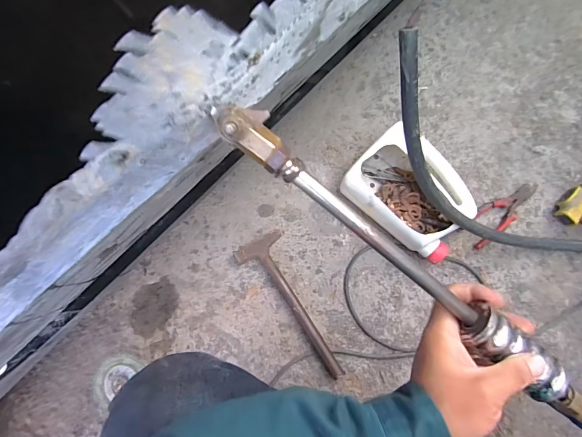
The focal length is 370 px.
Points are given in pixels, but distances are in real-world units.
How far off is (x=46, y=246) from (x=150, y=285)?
496mm

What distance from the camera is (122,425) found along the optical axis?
13.39 inches

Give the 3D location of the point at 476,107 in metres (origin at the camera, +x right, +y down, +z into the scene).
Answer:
(0.394, -0.235, 0.745)

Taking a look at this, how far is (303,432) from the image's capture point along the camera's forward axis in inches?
11.05

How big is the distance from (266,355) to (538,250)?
1.841 ft

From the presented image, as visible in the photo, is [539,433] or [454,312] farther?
[539,433]

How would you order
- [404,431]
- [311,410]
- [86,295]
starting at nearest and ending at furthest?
[404,431] → [311,410] → [86,295]

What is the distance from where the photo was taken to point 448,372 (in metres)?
0.278

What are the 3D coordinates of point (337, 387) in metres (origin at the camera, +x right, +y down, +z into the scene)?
(0.086, 0.309, 0.664)

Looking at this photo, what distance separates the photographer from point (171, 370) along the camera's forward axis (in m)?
0.368

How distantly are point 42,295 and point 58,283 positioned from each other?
1.3 centimetres

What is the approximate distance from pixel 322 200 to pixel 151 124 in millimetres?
127

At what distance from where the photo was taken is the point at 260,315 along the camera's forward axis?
69.8 centimetres

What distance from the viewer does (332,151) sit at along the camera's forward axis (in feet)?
2.429

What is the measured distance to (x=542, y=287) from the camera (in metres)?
0.663

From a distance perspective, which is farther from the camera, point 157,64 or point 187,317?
point 187,317

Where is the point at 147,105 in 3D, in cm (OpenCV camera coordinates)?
(-8.8, -7.0, 23.5)

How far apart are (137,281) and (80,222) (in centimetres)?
49.8

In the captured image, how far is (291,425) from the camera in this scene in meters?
0.285

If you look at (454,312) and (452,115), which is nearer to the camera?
(454,312)

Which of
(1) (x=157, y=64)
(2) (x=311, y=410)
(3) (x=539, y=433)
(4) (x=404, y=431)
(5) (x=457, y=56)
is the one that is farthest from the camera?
(5) (x=457, y=56)

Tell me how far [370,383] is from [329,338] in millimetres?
108

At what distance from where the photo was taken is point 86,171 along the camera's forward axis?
0.236 meters
